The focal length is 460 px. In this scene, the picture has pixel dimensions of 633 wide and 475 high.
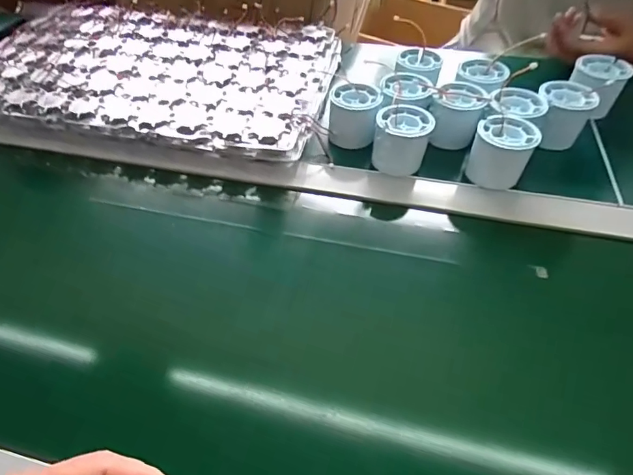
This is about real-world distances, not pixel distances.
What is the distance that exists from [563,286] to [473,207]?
22.4cm

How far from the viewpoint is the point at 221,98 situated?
20.34 inches

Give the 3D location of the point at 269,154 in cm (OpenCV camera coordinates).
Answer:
(-5.1, -8.7, 48.6)

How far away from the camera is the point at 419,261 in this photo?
748 mm

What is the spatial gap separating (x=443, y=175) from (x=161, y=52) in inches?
14.82

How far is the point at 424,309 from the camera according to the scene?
74.8cm

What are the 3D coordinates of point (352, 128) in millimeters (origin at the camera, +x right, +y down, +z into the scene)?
(36, -117, 511)

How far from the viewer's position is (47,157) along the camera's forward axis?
546 mm

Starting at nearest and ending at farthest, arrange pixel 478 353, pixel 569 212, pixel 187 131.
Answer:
pixel 187 131
pixel 569 212
pixel 478 353

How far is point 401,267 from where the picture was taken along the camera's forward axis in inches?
29.66

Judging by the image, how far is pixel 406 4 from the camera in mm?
1738

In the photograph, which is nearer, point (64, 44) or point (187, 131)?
point (187, 131)

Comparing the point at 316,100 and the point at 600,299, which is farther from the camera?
the point at 600,299

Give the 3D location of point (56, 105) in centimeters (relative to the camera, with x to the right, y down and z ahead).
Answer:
(-29.3, -14.9, 49.3)

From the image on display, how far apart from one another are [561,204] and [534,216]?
0.028 m

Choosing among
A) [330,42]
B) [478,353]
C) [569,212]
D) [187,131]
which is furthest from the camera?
[478,353]

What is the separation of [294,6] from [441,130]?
0.315 m

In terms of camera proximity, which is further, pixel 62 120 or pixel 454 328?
pixel 454 328

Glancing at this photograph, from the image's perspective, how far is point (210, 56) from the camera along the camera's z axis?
1.869ft

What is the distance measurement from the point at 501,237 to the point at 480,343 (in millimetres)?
158

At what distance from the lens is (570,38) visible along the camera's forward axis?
0.618 m

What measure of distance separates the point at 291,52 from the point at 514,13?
406 millimetres

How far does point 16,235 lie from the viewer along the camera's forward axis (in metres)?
1.422
